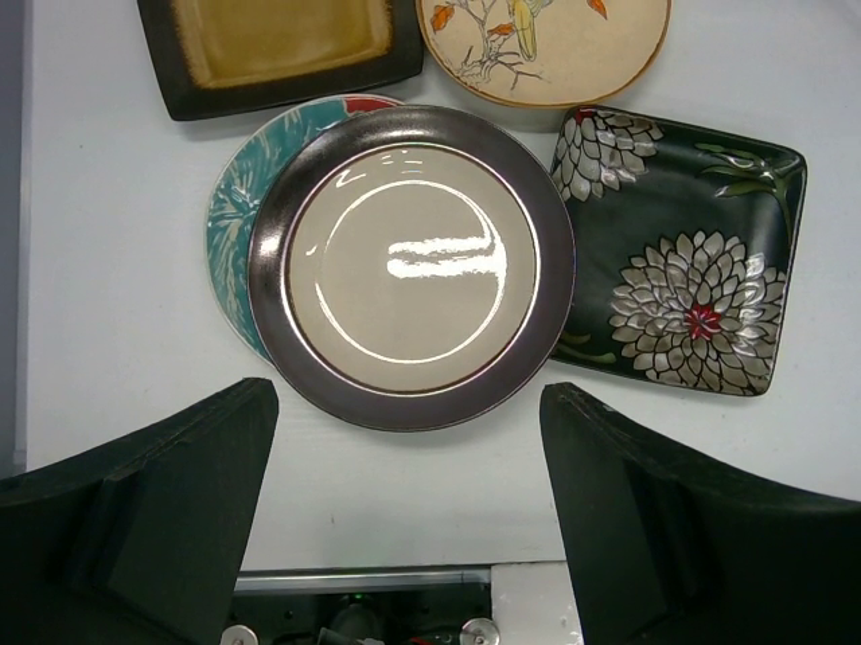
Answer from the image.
Keeping the round cream brown-rimmed plate seen at (521, 53) where it is, which way must the teal plate seen at (244, 182) be moved to reach it, right or left? -> right
which way does the teal plate seen at (244, 182) move in the image to get to the round cream brown-rimmed plate seen at (521, 53), up or down? -> up
